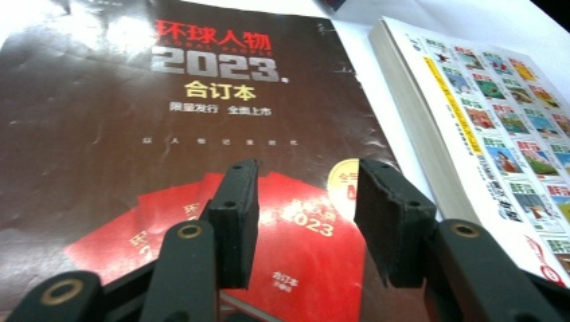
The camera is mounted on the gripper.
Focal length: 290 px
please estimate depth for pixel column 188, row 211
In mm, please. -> about 130mm
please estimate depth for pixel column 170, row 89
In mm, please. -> about 165mm
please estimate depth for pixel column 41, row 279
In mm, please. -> about 101mm
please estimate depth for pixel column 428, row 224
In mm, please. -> about 70mm
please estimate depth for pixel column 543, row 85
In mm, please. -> about 275mm
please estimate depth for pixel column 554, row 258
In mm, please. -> about 156mm
